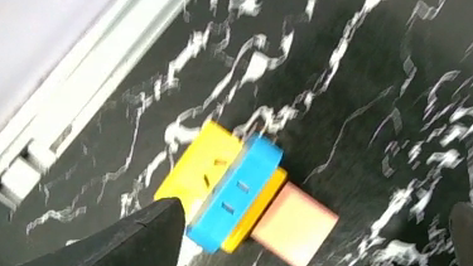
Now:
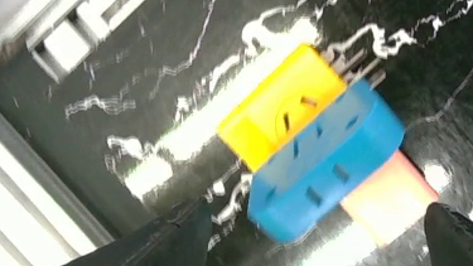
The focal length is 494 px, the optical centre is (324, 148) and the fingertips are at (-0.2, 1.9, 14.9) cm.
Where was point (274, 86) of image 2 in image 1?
[193, 157]
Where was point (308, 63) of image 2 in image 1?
[215, 134]
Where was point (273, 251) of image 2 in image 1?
out of view
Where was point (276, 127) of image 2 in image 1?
[200, 187]
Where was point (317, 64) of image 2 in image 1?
[222, 134]
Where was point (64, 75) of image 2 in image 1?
[21, 200]
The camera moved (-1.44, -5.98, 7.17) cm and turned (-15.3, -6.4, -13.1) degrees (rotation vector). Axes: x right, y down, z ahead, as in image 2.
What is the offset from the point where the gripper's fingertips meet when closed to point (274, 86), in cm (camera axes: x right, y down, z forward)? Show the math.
In image 1: (193, 157)
Lens distortion: small
With the camera's turn undone = (193, 157) rotated by (15.3, 6.4, 13.1) degrees = (263, 0)
Disparity in y = 0 - 86 = -86 px
Pixels from centre = 0 - 148 = -148 px
Depth = (focal length * move down - pixels from centre * move ahead) / disparity = (494 * (-5.98) - (-148) * 7.17) / (-86) = (-2954.12 - (-1061.16)) / (-86) = -1892.96 / (-86) = 22.0 cm
Right of the camera = (x - centre x) * depth / focal length = (274 - 324) * 22.0 / 494 = -2.2 cm
Down from the camera = (y - centre y) * depth / focal length = (86 - 148) * 22.0 / 494 = -2.8 cm
Offset = (right, down, depth) - fingertips = (-2.2, -2.8, 22.0) - (-0.2, 1.9, 14.9) = (-2.0, -4.7, 7.1) cm
If I closed now, would that point be between the fingertips? no
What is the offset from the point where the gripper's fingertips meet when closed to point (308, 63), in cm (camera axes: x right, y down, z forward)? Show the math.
In image 1: (215, 134)
Lens distortion: small
With the camera's turn undone = (215, 134) rotated by (15.3, 6.4, 13.1) degrees = (289, -19)
Disparity in y = -19 - 63 = -82 px
Pixels from centre = -19 - 148 = -167 px
Depth = (focal length * move down - pixels from centre * move ahead) / disparity = (494 * (-5.98) - (-167) * 7.17) / (-82) = (-2954.12 - (-1197.39)) / (-82) = -1756.73 / (-82) = 21.4 cm
Right of the camera = (x - centre x) * depth / focal length = (308 - 324) * 21.4 / 494 = -0.7 cm
Down from the camera = (y - centre y) * depth / focal length = (63 - 148) * 21.4 / 494 = -3.7 cm
Offset = (right, down, depth) - fingertips = (-0.7, -3.7, 21.4) - (-0.2, 1.9, 14.9) = (-0.5, -5.6, 6.5) cm
If I closed now, would that point be between the fingertips? no
